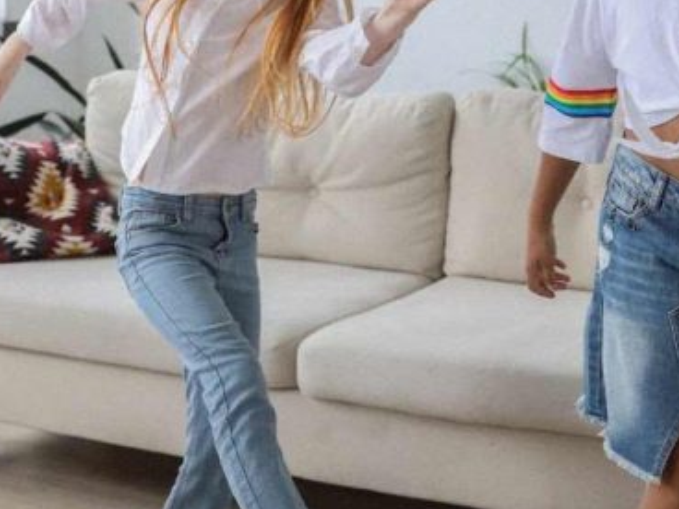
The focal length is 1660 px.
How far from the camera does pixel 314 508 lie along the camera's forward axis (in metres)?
3.16

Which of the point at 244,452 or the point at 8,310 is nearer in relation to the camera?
the point at 244,452

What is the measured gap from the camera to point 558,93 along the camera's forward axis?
6.77 ft

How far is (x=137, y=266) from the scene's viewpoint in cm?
225

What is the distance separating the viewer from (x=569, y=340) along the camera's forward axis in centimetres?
276

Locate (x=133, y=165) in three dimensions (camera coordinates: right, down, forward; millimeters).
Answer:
(-282, -123, 2258)

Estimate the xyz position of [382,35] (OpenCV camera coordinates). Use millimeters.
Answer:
(51, -261, 1974)

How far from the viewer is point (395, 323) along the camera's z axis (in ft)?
9.46

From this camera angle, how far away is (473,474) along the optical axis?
274 cm

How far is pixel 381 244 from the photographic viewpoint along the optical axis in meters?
3.36

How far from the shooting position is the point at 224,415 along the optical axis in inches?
84.4

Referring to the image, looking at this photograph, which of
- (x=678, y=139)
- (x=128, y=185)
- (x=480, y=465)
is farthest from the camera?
(x=480, y=465)

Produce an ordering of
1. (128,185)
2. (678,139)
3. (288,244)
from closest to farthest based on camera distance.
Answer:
(678,139) < (128,185) < (288,244)

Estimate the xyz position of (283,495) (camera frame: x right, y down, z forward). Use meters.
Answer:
(-0.07, 0.31, 2.11)

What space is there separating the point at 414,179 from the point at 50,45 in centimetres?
114

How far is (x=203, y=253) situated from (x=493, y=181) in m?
1.13

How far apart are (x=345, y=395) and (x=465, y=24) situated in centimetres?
201

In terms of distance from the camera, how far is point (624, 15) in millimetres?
1936

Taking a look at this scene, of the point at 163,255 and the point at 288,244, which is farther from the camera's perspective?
the point at 288,244

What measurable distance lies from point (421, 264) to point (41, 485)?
0.87 meters

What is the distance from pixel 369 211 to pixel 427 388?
74cm

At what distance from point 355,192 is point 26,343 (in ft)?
2.46

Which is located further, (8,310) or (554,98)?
(8,310)
